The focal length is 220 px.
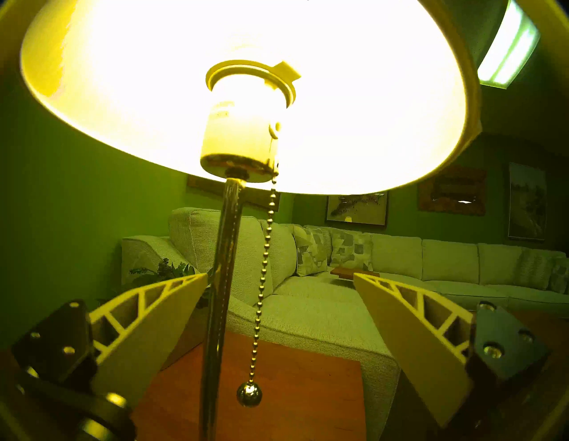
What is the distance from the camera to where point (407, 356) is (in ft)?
0.222

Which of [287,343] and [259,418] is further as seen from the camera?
[287,343]

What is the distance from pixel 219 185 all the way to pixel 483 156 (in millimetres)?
3210

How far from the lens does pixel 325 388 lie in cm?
36.8

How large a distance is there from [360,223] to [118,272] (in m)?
2.592

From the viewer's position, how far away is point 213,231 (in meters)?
0.837

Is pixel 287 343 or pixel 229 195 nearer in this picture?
pixel 229 195

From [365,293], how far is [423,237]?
2.973 metres

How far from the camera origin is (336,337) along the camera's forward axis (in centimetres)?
53.9

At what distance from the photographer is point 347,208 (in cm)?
281.6

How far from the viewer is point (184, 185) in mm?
1065

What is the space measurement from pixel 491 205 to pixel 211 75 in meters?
3.423

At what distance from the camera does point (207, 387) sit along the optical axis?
11.0 centimetres

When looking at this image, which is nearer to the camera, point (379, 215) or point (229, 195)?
point (229, 195)

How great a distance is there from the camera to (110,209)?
0.711 meters

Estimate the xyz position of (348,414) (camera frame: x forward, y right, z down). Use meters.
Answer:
(0.302, 0.112, 0.322)

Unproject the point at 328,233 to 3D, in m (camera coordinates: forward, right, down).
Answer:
(2.413, 0.538, 0.167)

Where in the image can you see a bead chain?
(263, 277)

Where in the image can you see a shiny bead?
(249, 394)
